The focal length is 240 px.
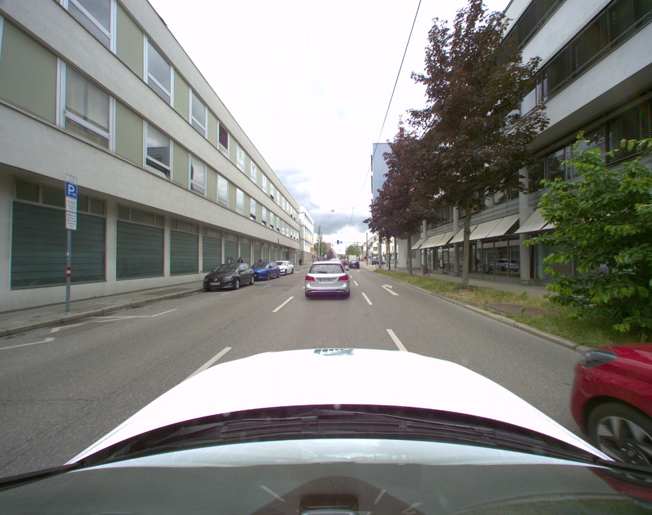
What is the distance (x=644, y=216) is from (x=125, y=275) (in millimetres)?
15972

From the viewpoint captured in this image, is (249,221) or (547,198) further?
(249,221)

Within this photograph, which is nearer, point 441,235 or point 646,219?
point 646,219

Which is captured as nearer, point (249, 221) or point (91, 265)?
point (91, 265)

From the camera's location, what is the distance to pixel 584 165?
4.10 metres

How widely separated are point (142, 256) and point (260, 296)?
22.7ft

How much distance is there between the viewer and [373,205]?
95.8ft

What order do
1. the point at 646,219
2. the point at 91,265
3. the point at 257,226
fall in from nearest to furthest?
1. the point at 646,219
2. the point at 91,265
3. the point at 257,226

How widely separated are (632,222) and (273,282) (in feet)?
53.6

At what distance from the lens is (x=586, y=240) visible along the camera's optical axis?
4.66 m

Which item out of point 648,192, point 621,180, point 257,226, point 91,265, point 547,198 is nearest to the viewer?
point 648,192

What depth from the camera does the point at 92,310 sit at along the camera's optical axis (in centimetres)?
737

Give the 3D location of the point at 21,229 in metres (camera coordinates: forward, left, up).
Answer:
(7.60, 9.64, 0.82)

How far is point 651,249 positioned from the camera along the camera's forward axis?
10.3ft

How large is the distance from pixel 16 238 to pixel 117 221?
351cm

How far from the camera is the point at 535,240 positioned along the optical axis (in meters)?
5.24

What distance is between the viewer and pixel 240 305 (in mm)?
8281

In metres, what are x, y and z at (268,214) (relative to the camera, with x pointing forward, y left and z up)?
(31.61, 8.01, 5.26)

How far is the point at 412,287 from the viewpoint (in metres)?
13.7

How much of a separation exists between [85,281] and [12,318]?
3599mm

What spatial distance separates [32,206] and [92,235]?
2161 millimetres

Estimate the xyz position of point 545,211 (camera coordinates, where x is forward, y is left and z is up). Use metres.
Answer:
(4.79, -4.22, 0.86)

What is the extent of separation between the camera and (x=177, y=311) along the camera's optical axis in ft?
25.3
